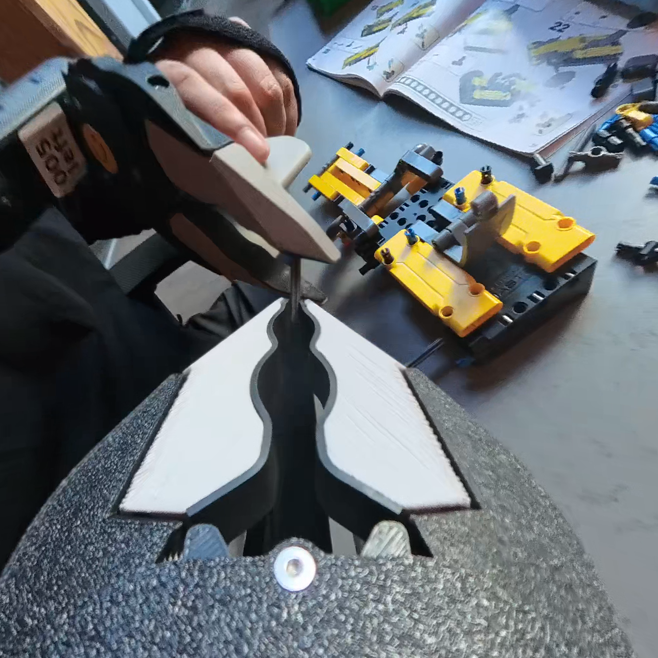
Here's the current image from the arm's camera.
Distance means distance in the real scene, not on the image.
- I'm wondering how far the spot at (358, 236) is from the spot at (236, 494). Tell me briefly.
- 18.7 cm
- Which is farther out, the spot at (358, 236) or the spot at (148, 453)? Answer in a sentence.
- It would be the spot at (358, 236).
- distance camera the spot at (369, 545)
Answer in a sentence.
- It's roughly 5.8 cm from the lens.
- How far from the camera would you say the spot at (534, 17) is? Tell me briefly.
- Depth: 29.3 cm.
